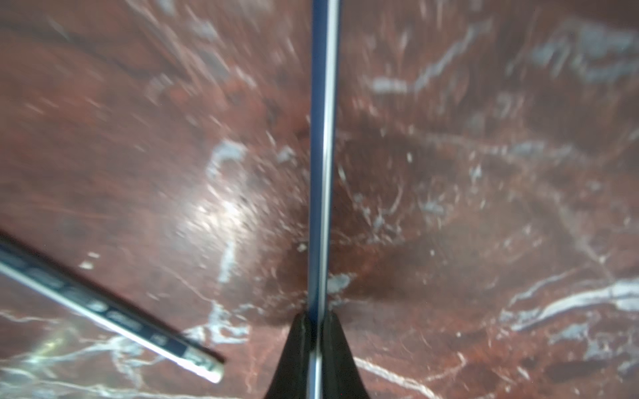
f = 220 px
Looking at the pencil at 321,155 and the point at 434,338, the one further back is the point at 434,338.
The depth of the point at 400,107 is 3 in.
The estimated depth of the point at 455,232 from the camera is 3 in.
